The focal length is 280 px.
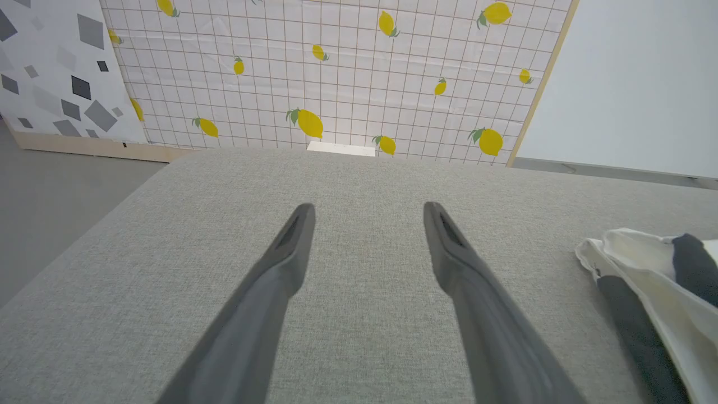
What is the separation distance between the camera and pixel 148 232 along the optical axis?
25.8 cm

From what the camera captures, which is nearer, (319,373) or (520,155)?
(319,373)

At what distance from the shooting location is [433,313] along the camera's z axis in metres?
0.200

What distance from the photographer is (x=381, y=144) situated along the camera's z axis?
3.048ft

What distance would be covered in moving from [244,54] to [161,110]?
360 mm

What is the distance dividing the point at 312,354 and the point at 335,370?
1.7cm

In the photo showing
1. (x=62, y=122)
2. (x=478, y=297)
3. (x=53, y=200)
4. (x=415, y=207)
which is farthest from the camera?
(x=62, y=122)

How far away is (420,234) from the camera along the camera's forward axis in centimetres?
26.8

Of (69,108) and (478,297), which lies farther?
(69,108)

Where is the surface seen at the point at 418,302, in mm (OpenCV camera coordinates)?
(46, 82, 207)

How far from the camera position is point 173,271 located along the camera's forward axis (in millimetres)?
221

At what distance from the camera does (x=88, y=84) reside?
0.840m

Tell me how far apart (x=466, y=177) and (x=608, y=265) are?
0.183 m

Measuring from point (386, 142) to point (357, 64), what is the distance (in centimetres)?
25.9

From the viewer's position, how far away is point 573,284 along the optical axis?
0.746ft

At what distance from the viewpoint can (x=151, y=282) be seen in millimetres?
211

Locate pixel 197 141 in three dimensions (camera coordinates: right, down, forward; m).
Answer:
(-0.554, -0.178, 0.951)
